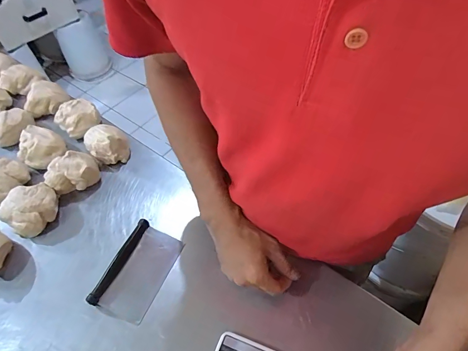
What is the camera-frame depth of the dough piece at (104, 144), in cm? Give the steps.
Opposite edges: (84, 144), (130, 144)
Real size across the line of sight: about 10.2 cm
Size in pixels = 130 - 84 = 46 px
Focal length: about 310 px
Depth = focal length * real size / size in pixels = 310 * 10.2 / 46 = 68.7 cm
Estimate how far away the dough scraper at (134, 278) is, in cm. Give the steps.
Opposite edges: (160, 231), (110, 316)
Real size across the line of sight: about 16.9 cm
Size in pixels = sqrt((160 - 110)^2 + (316 - 231)^2) = 99 px
Depth = focal length * real size / size in pixels = 310 * 16.9 / 99 = 52.9 cm
